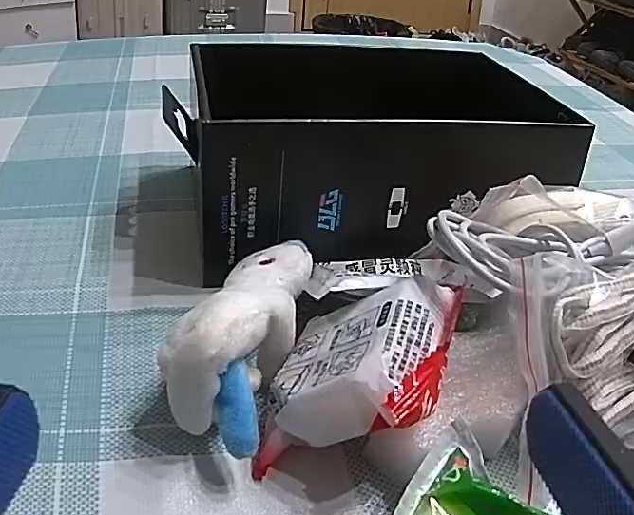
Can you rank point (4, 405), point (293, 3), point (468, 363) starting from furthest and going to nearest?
1. point (293, 3)
2. point (468, 363)
3. point (4, 405)

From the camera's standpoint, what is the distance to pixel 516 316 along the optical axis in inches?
6.67

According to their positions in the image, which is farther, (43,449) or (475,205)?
(475,205)

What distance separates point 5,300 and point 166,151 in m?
0.160

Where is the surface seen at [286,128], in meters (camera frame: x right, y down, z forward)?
(-0.011, -0.048, 0.212)

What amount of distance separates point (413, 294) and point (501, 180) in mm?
98

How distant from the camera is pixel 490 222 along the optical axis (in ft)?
0.735

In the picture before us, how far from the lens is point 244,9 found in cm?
185.8

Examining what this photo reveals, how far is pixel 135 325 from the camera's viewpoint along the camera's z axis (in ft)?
0.719

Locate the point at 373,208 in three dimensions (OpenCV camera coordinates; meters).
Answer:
(0.023, -0.020, 0.240)

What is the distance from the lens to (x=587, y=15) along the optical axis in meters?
1.837

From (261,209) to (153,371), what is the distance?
7.6cm

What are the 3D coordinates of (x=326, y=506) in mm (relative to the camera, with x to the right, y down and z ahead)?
(3, 74, 163)

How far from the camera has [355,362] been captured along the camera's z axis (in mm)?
156

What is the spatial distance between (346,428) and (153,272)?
12.8 cm

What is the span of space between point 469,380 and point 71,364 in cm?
13.8

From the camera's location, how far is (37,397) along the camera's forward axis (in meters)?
0.182

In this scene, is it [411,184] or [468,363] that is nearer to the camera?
[468,363]

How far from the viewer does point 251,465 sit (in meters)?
0.173

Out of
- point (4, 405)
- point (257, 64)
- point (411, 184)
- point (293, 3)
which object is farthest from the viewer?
point (293, 3)

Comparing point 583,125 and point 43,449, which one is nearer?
point 43,449

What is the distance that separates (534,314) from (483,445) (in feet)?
0.137

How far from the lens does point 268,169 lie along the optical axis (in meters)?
0.220
